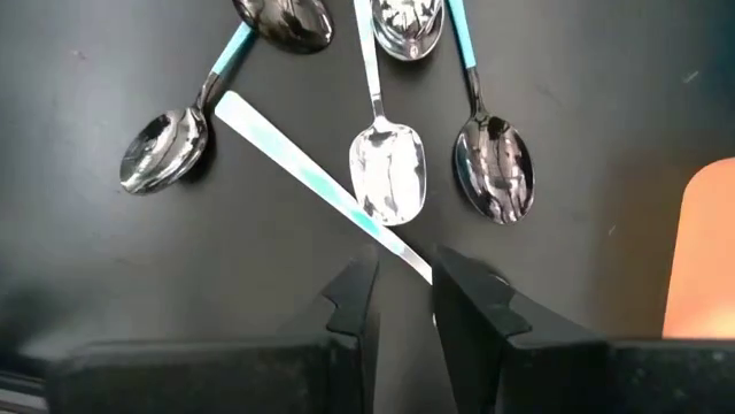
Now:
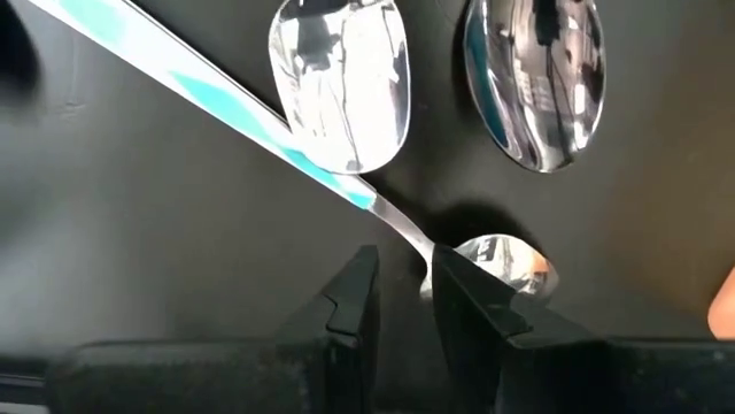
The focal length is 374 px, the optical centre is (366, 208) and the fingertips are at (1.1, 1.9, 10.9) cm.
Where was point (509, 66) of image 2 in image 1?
[478, 161]
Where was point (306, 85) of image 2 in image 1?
[369, 169]
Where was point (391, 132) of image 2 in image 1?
[416, 196]
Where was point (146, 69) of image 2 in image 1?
[284, 166]
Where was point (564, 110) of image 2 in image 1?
[507, 176]
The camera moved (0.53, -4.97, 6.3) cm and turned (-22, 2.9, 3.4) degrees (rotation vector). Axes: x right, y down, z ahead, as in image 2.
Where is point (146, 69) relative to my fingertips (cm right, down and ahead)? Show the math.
Same point in image 1: (284, 166)
Lens distortion: small
With the camera's turn undone = (284, 166) rotated by (22, -2.9, -3.4) degrees = (244, 11)
Parallax in x = 244 - 146 = 98 px
Pixels from centre = 244 - 366 = -122 px
Depth = (focal length * move right - pixels from centre * move ahead) / parallax = (374 * 0.53 - (-122) * 6.3) / 98 = (198.22 - (-768.6)) / 98 = 966.82 / 98 = 9.9 cm
Right of the camera = (x - centre x) * depth / focal length = (146 - 366) * 9.9 / 374 = -5.8 cm
Down from the camera = (y - centre y) * depth / focal length = (69 - 208) * 9.9 / 374 = -3.7 cm
Offset = (right, down, depth) - fingertips = (-5.8, -3.7, 9.9) - (1.1, 1.9, 10.9) = (-6.9, -5.6, -1.0) cm
Between the fingers? no
